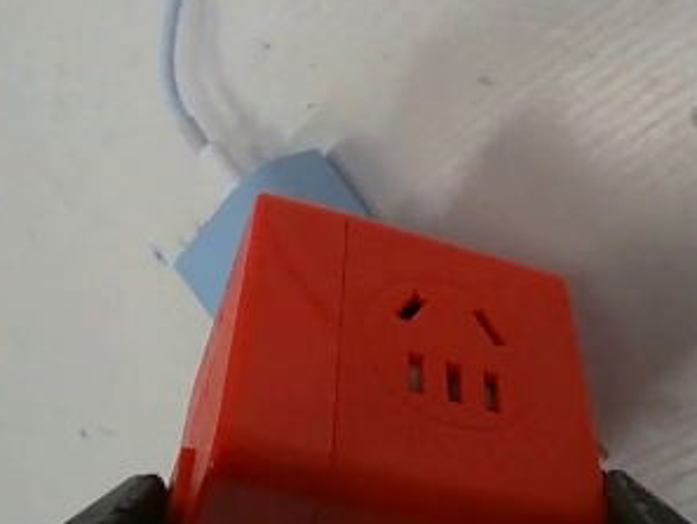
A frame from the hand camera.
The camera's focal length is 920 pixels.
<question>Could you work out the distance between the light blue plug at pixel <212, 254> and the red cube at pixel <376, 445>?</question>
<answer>0.095 m</answer>
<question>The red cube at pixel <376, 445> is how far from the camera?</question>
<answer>0.119 m</answer>
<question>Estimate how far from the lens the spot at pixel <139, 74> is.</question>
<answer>0.243 m</answer>
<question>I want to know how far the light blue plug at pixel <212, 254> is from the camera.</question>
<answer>0.205 m</answer>
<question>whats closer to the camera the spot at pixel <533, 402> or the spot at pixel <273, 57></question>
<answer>the spot at pixel <533, 402></answer>
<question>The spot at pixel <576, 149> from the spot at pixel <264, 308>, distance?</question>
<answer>0.080 m</answer>
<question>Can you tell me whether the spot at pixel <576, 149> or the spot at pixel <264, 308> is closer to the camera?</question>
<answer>the spot at pixel <264, 308></answer>
